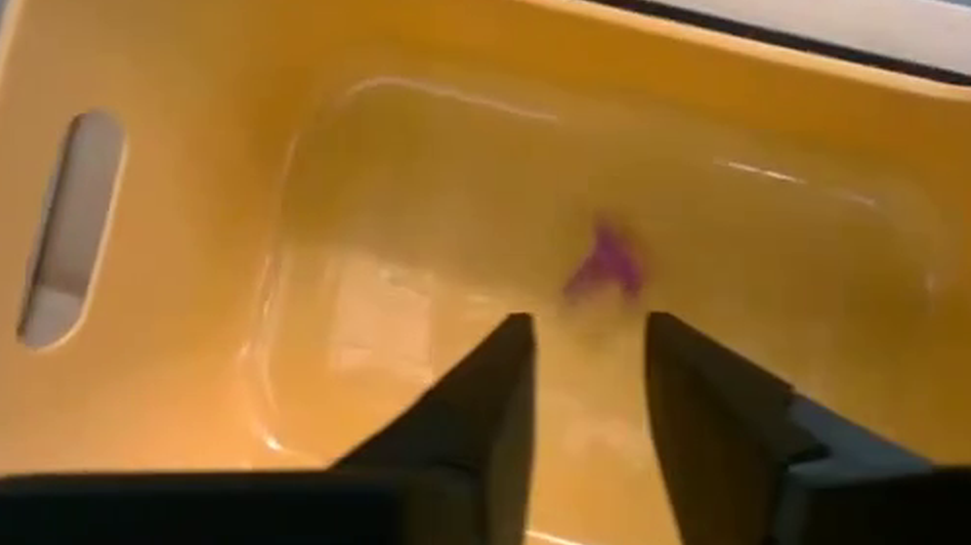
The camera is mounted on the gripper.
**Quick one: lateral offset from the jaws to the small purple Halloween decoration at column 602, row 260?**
right by 0.7 centimetres

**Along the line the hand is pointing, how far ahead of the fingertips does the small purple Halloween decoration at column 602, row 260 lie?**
approx. 6.0 centimetres

